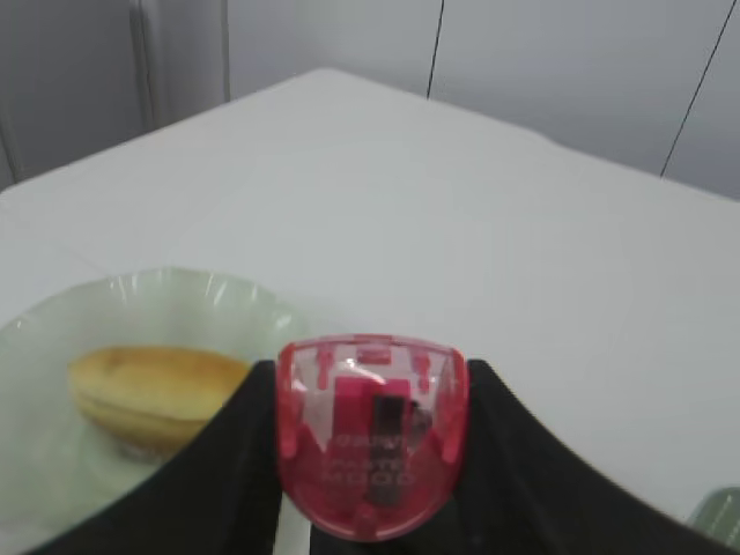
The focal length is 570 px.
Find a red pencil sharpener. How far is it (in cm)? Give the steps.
Pixel: (374, 405)
Opposite edges: (278, 438), (464, 438)
Size in pixels = 464 - 278 = 186 px
True size: about 3.3 cm
Depth = focal length * true size / size in pixels = 570 * 3.3 / 186 = 10.1 cm
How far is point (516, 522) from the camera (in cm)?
7.2
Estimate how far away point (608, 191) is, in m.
0.727
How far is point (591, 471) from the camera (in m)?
0.078
